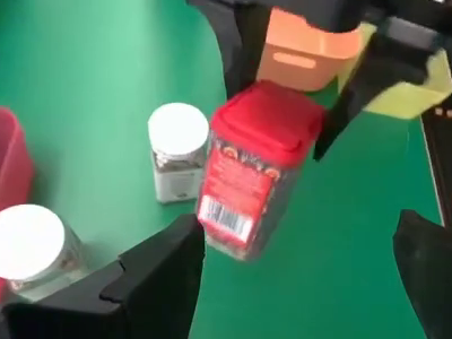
**To centre the white-capped jar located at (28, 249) in a zoomed-in view, which direction should the view window pan, left or right?**
Left

**If you stood where the camera is, facing the same way, which way, right or left, would you turn your head to look straight at the white-capped jar?**
Left

